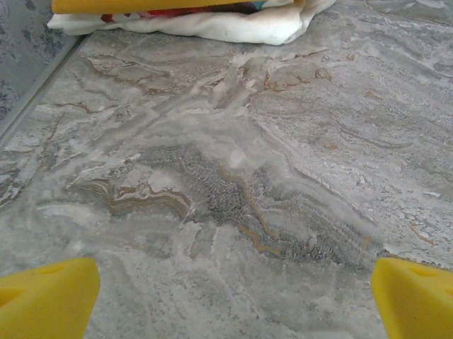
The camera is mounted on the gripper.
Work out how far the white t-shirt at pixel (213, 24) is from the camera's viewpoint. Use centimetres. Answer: 24.9 centimeters
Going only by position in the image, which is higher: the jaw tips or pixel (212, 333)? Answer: The jaw tips
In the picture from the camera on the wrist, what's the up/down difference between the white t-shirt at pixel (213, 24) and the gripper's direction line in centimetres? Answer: Up: 8.3 centimeters
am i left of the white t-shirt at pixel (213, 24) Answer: No
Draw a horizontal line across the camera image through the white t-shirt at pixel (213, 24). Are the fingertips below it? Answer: Yes
